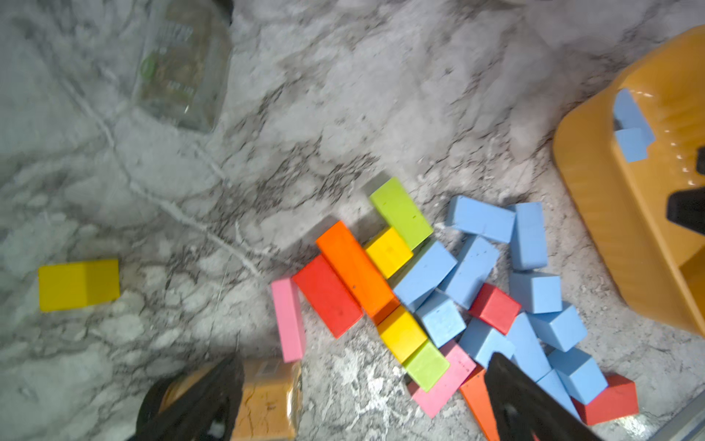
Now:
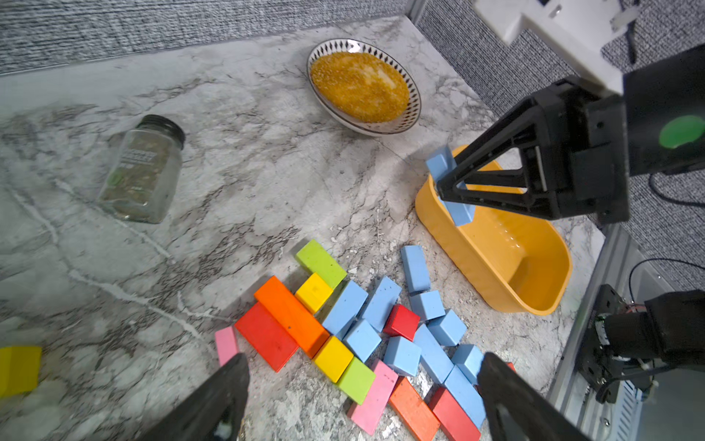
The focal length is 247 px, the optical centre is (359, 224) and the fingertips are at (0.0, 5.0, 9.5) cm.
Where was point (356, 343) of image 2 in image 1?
[433, 325]
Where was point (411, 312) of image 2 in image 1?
[509, 297]
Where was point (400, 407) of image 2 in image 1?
[470, 397]
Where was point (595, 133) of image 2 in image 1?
out of view
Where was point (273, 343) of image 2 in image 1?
[333, 305]
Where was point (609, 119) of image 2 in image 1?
out of view
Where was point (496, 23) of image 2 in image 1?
out of view
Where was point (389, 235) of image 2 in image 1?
[501, 180]
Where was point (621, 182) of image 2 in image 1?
out of view
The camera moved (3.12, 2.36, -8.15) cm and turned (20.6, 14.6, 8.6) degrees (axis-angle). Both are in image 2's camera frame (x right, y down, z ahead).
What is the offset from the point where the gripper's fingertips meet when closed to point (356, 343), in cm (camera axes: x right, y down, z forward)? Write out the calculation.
Same point in image 1: (433, 325)
Lens distortion: small
Without the rotation = (433, 325) rotated by (-20.6, -14.6, -8.6) degrees = (401, 431)
Disparity in y = 431 - 343 = 88 px
Pixels from centre = 431 - 224 = 207 px
Depth = (focal length * move down - pixels from centre * move ahead) / disparity = (247 * 2.36 - 207 * (-8.15)) / 88 = (582.92 - (-1687.05)) / 88 = 2269.97 / 88 = 25.8 cm
Right of the camera: about -0.3 cm
Down from the camera: about 11.6 cm
Offset = (right, down, depth) - fingertips = (-0.3, 11.6, 25.8) - (0.0, 5.0, 9.5) = (-0.3, 6.6, 16.3) cm
Would closing now pinch that exact spot? no
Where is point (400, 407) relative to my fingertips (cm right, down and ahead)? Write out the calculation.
Same point in image 1: (470, 397)
Lens distortion: small
Without the rotation = (470, 397) rotated by (-20.6, -14.6, -8.6) degrees = (465, 524)
Disparity in y = 524 - 407 = 117 px
Pixels from centre = 524 - 224 = 300 px
Depth = (focal length * move down - pixels from centre * move ahead) / disparity = (247 * 2.36 - 300 * (-8.15)) / 117 = (582.92 - (-2445)) / 117 = 3027.92 / 117 = 25.9 cm
Right of the camera: about 4.2 cm
Down from the camera: about 18.0 cm
Offset = (right, down, depth) - fingertips = (4.2, 18.0, 25.9) - (0.0, 5.0, 9.5) = (4.2, 13.0, 16.4) cm
Would closing now pinch that exact spot? no
